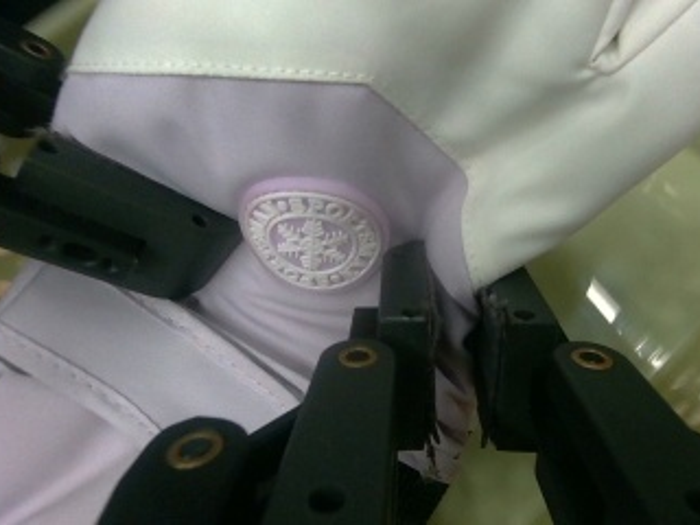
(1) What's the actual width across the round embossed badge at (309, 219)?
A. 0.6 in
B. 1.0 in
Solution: B. 1.0 in
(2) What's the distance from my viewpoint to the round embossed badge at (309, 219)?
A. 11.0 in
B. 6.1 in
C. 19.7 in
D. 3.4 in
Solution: D. 3.4 in
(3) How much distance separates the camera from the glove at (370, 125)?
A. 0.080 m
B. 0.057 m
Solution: A. 0.080 m
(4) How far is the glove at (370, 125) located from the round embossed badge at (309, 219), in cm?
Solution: 2.1 cm
